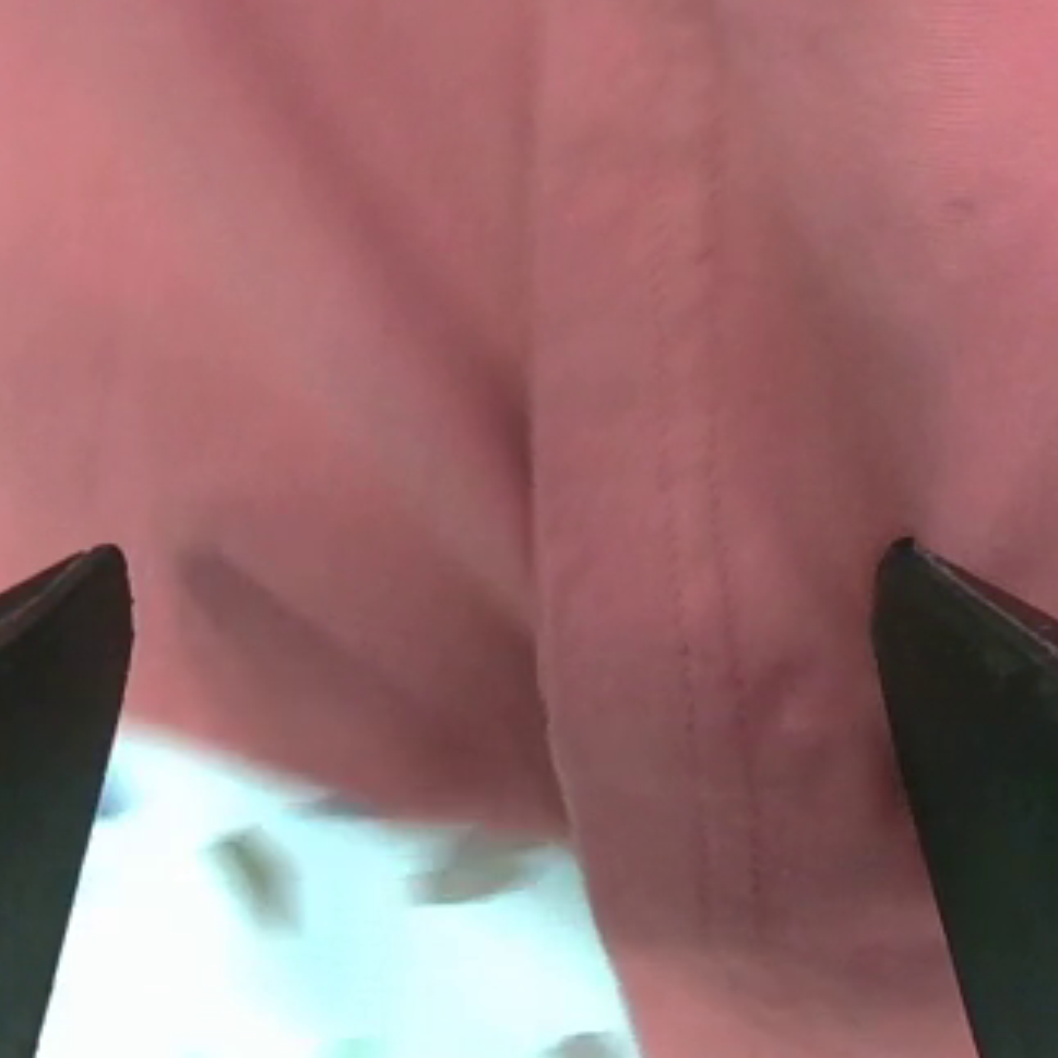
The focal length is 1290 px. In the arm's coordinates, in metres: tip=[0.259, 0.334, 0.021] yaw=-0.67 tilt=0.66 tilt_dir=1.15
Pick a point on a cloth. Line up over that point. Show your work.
Cloth: pixel (502, 145)
Where the gripper would land: (512, 560)
Error right in the image ≈ -0.001 m
Error up in the image ≈ 0.050 m
Image right, in the arm's axes = (cos(yaw), sin(yaw)) = (cos(-0.67), sin(-0.67)) = (0.784, -0.621)
Image up, in the arm's axes = (-sin(yaw), cos(yaw)) = (0.621, 0.784)
Move = error right × image right + error up × image up = -0.001 × (0.784, -0.621) + 0.050 × (0.621, 0.784) = (0.030, 0.040) m
Goal = tip + move = (0.259, 0.334) + (0.030, 0.040) = (0.289, 0.374) m
Length of the move = √(0.030² + 0.040²) = 0.050 m
Lined up already (within 0.02 m)? 0.050 ≥ 0.02, so no
